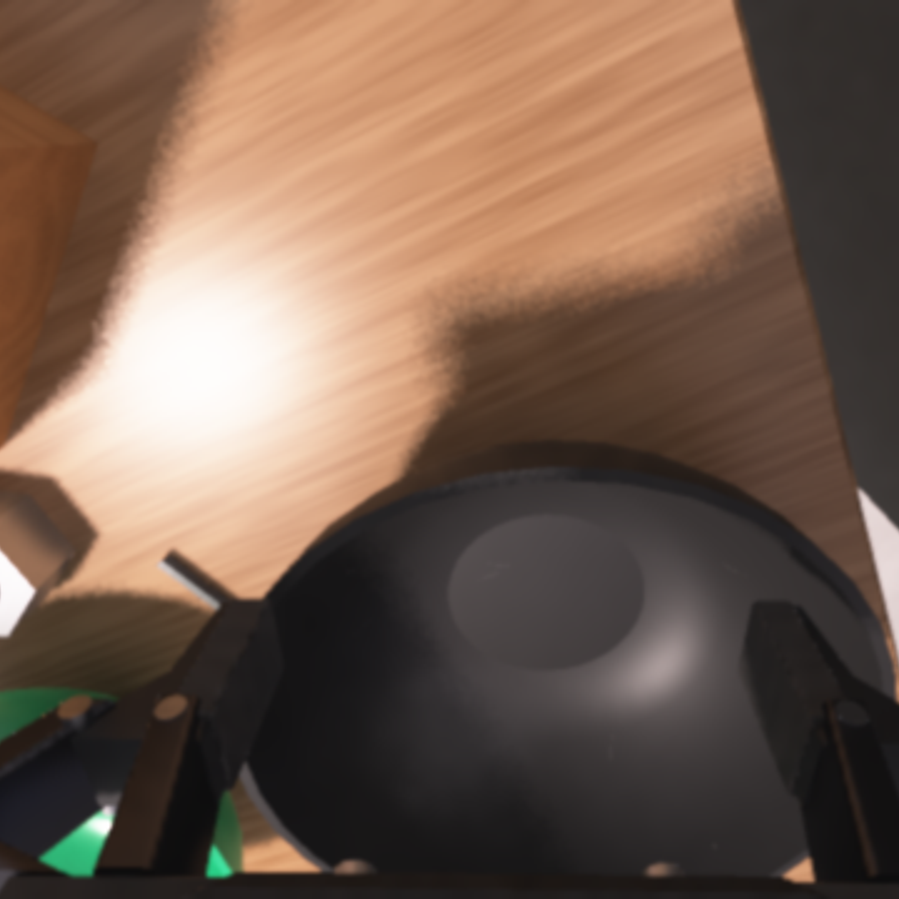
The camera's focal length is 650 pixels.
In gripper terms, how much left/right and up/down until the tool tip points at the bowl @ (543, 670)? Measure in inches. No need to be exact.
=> You'd go 0 in right and 3 in down.
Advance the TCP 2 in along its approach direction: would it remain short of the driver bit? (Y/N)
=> Y
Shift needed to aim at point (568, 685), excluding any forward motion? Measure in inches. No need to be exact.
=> 1 in right and 3 in down should do it.
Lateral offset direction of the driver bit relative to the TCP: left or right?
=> Hmm, left.
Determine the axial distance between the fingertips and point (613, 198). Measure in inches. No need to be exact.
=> Around 3 in to go.
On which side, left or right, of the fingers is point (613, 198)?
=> I'm going with right.
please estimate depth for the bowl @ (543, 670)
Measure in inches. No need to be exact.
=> About 9 in from the camera.
